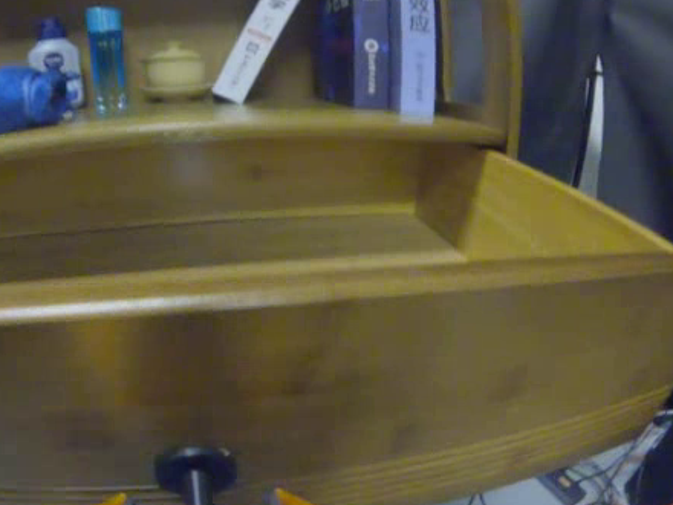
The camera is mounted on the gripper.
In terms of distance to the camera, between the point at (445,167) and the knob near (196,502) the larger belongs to the point at (445,167).
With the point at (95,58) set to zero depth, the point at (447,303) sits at -34.4 cm.
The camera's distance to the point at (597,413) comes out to 20.0 cm.
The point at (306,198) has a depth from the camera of 47.6 cm.
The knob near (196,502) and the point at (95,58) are 54.5 cm apart.
